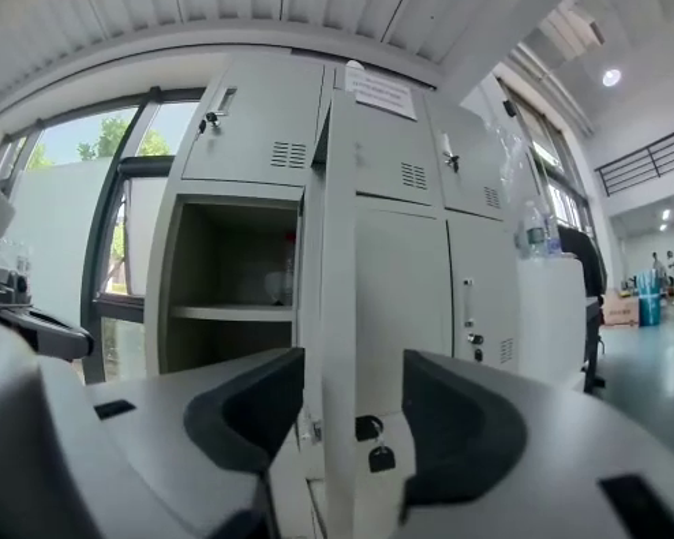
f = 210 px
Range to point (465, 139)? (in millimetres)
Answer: Roughly 503 mm.
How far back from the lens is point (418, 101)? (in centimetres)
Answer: Close to 47.7 cm.
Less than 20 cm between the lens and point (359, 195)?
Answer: no
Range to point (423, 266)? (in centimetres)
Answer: 41.2 cm from the camera.
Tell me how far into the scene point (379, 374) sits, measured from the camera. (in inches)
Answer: It's about 14.5 in away.
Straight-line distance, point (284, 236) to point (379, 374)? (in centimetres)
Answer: Roughly 51.1 cm.
